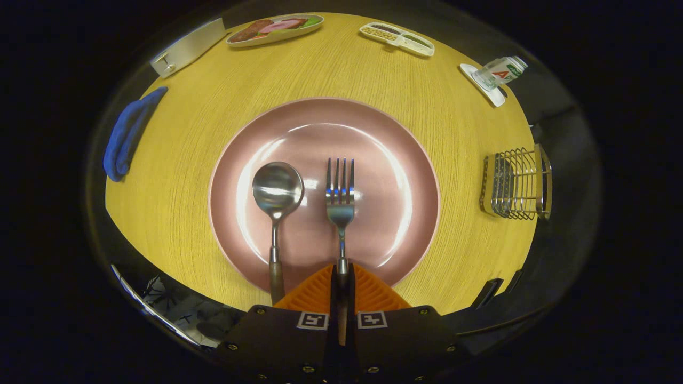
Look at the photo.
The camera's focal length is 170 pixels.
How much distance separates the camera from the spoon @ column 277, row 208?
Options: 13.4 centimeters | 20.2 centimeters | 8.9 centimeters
13.4 centimeters
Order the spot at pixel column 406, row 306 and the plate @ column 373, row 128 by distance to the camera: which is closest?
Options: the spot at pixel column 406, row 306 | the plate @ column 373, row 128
the spot at pixel column 406, row 306
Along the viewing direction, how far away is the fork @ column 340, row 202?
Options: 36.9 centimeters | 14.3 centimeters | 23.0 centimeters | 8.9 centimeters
14.3 centimeters
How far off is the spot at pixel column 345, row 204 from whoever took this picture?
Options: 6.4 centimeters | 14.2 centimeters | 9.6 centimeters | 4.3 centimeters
14.2 centimeters
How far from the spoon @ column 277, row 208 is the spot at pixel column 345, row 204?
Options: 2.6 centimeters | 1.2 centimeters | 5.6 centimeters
5.6 centimeters
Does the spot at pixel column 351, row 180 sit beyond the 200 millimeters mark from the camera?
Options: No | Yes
No
